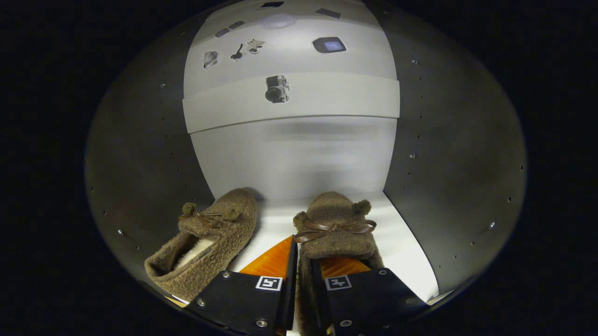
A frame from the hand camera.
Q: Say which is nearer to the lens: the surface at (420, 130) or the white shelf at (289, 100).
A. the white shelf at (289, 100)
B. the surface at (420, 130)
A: B
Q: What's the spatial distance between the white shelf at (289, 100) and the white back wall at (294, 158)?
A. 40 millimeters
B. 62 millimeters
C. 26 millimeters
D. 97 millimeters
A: D
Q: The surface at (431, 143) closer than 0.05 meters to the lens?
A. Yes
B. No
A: B
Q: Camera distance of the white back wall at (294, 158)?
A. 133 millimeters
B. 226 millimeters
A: B
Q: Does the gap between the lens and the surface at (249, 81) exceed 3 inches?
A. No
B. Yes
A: B
